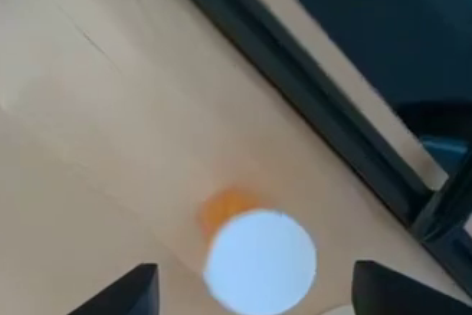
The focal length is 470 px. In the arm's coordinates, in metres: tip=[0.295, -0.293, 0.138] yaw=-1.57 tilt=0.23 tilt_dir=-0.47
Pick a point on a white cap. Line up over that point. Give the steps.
White cap: pixel (259, 272)
Where the gripper would land: (204, 197)
Gap right in the image ≈ 0.017 m
Gap up in the image ≈ -0.022 m
Image right, in the arm's axes = (cos(yaw), sin(yaw)) = (cos(-1.57), sin(-1.57)) = (0.001, -1.000)
Image up, in the arm's axes = (-sin(yaw), cos(yaw)) = (1.000, 0.001)
Move = gap right * image right + gap up * image up = 0.017 * (0.001, -1.000) + (-0.022) * (1.000, 0.001) = (-0.022, -0.017) m
Target = tip + move = (0.295, -0.293) + (-0.022, -0.017) = (0.273, -0.310) m
Distance to move = sqrt((-0.022)^2 + (-0.017)^2) = 0.028 m
Lined up before moving (within 0.02 m)? 0.028 >= 0.02, so no
